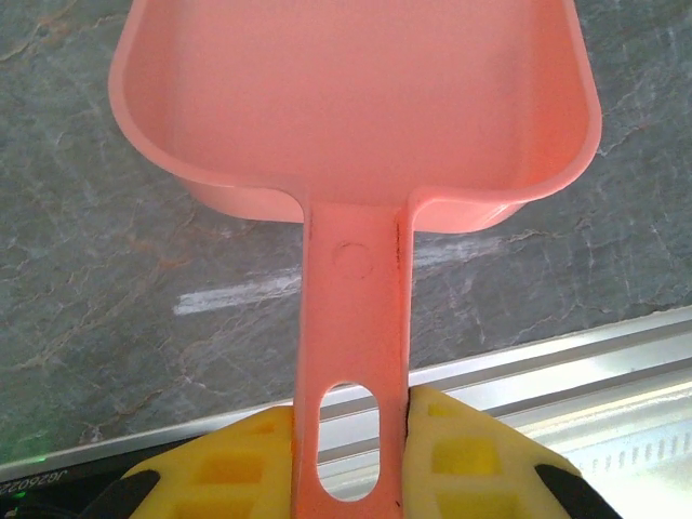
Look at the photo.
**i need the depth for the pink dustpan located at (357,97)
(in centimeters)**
13.0 centimeters

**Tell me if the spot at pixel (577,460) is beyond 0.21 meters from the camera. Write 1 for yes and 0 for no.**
1

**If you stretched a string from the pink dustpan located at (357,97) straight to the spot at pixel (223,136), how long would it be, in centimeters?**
4.3 centimeters

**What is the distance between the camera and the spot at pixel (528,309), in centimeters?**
24.7 centimeters

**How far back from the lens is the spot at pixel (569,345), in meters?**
0.261 meters

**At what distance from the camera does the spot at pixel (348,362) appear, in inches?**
3.3 inches

